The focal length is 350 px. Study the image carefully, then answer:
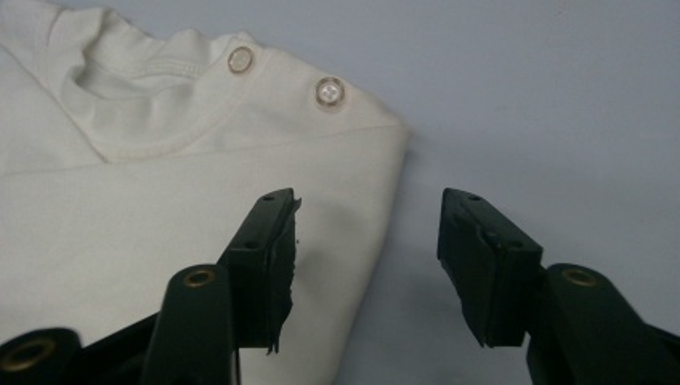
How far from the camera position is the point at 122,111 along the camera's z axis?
0.476 ft

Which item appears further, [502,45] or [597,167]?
[502,45]

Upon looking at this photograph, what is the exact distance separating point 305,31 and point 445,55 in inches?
2.66

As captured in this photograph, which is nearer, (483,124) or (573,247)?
(573,247)

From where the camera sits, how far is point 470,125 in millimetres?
144

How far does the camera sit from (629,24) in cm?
16.1

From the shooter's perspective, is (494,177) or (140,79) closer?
(494,177)

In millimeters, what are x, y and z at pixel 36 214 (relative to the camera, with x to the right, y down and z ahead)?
(-118, 9, 135)

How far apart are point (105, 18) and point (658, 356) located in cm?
23.0

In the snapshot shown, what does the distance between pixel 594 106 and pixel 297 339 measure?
0.150 meters

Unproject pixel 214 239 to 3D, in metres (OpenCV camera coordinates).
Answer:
(-0.045, 0.017, 0.126)

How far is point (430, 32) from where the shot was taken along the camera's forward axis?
0.542ft

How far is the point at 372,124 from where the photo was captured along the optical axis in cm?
13.4

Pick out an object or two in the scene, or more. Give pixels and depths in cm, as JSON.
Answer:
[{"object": "shirt", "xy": [161, 217], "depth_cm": 13.2}]

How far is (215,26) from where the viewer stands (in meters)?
0.175

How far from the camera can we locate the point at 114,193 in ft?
0.449

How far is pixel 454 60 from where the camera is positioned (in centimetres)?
15.8

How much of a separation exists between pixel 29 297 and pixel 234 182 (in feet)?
0.270
